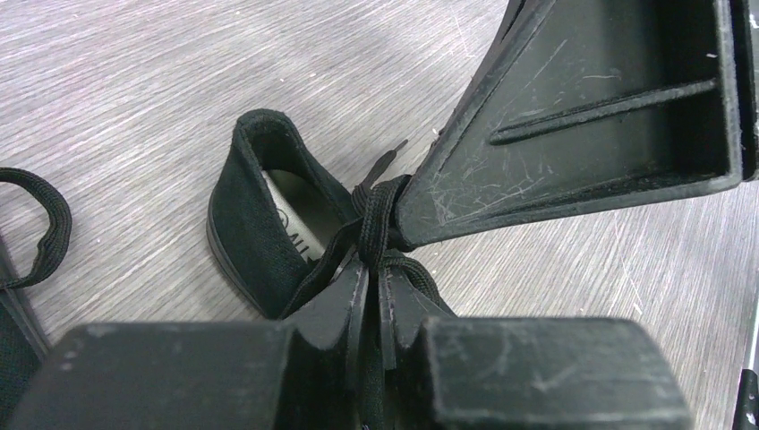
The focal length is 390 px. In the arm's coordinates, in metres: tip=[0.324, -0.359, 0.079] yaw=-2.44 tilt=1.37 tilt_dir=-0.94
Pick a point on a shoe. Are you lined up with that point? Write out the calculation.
Shoe: pixel (257, 223)
Where the gripper would land if lowered vertically: (371, 263)
Error right in the picture: about -0.044 m
Error up in the picture: about 0.012 m
Picture right, in the arm's axes = (cos(yaw), sin(yaw)) = (cos(-2.44), sin(-2.44)) = (-0.764, -0.645)
Picture up, in the arm's axes = (-sin(yaw), cos(yaw)) = (0.645, -0.764)
Move = error right * picture right + error up * picture up = -0.044 * (-0.764, -0.645) + 0.012 * (0.645, -0.764) = (0.041, 0.019) m
Goal = tip + move = (0.324, -0.359) + (0.041, 0.019) = (0.365, -0.340) m
Length of the move = sqrt(0.041^2 + 0.019^2) = 0.045 m
Lined up (within 0.02 m)? 0.045 >= 0.02, so no
